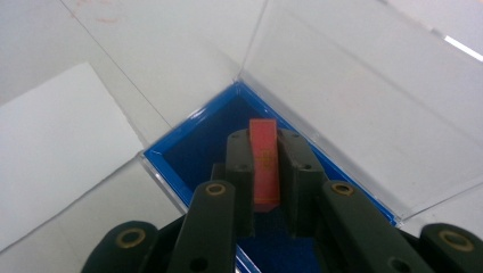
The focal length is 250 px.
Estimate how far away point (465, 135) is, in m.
0.179
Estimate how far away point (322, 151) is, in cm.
15.3
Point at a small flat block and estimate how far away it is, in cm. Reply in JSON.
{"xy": [264, 163], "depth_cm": 9.4}
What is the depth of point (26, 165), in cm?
16.7
